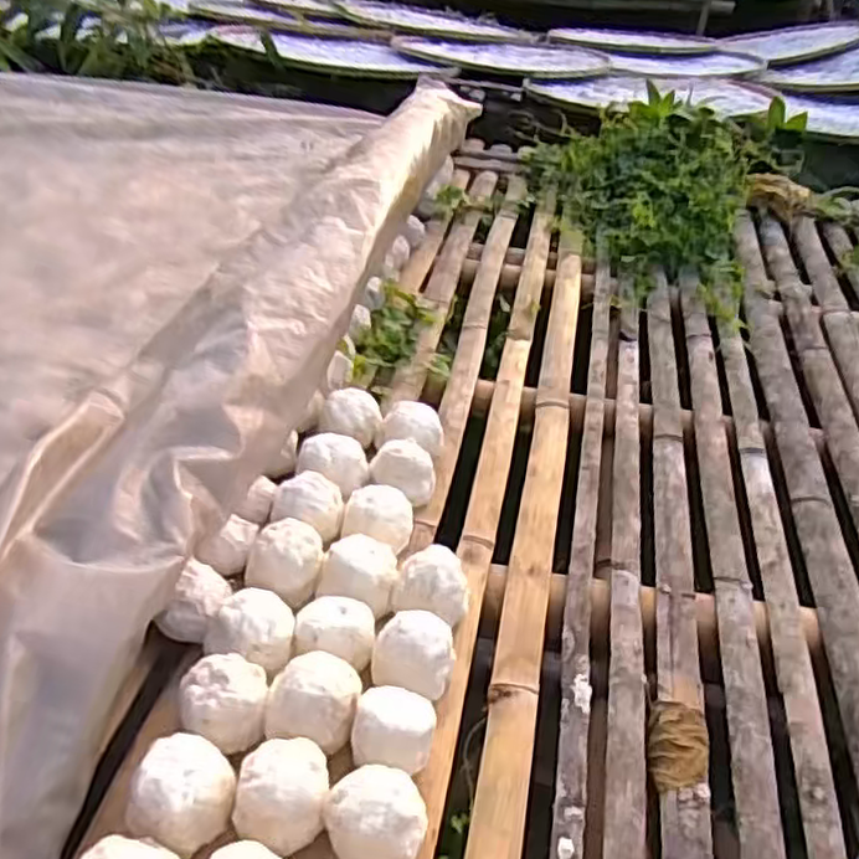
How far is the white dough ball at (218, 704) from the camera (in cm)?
65.2
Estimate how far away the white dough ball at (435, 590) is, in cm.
79.5
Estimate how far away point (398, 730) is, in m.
0.631
